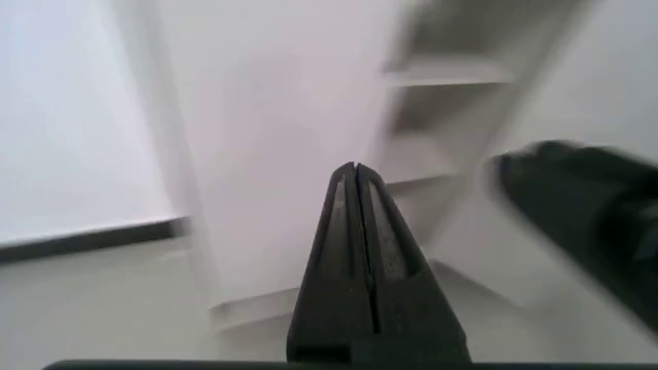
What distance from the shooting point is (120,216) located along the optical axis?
0.270 metres

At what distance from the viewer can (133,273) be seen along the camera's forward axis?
0.322m

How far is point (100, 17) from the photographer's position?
0.183m

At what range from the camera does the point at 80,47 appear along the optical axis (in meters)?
0.195

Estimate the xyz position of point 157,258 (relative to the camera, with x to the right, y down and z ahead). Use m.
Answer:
(-0.161, 0.066, 0.316)

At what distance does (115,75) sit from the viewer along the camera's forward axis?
0.206 m

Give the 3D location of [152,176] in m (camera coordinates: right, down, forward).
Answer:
(-0.134, -0.010, 0.257)

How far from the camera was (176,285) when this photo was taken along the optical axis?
0.360m

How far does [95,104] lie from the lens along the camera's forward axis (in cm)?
22.0

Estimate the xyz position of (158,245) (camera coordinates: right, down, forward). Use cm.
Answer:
(-15.4, 5.2, 30.6)

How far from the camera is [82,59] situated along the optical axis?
0.193 m

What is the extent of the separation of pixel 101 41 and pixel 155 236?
0.168 meters

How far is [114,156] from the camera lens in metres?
0.242
